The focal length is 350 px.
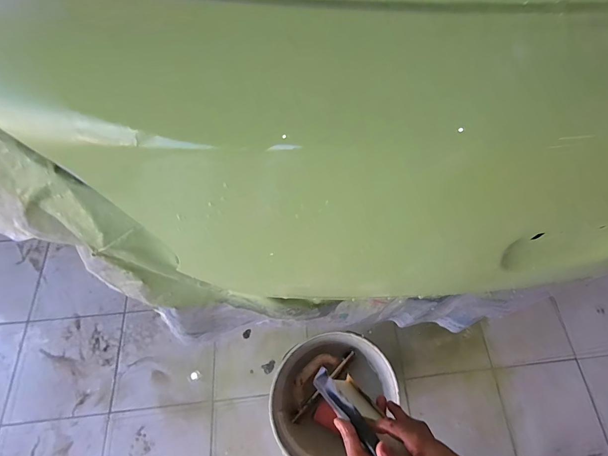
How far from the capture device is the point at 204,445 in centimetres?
109.2

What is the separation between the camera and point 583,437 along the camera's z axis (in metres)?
1.022

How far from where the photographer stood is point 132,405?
3.751 feet

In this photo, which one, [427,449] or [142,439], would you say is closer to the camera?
[427,449]

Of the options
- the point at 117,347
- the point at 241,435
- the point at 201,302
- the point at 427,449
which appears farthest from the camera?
the point at 117,347

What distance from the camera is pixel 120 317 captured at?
1.284m

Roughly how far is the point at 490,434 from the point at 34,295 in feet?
5.342

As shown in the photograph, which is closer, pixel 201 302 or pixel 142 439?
pixel 201 302

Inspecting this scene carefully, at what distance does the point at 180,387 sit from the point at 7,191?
37.31 inches

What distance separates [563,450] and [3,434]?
1.693 m

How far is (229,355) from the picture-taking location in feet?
3.909

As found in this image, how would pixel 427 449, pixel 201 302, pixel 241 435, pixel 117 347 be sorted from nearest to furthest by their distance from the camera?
pixel 427 449, pixel 201 302, pixel 241 435, pixel 117 347

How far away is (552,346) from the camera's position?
1144mm

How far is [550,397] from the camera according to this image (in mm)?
1078

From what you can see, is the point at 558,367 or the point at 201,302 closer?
the point at 201,302

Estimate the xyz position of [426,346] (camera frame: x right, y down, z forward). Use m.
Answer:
(0.428, 0.410, 1.170)

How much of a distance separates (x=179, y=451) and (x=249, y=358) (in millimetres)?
315

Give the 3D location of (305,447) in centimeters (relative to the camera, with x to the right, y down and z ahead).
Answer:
(1.0, 54.8, 87.8)

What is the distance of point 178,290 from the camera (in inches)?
21.57

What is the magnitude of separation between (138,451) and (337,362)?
2.156ft

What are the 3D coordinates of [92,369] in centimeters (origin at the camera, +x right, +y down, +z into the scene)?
(-67.2, 45.8, 120.9)

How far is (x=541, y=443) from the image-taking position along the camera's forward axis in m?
1.026

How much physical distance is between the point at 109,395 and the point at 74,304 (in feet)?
1.162
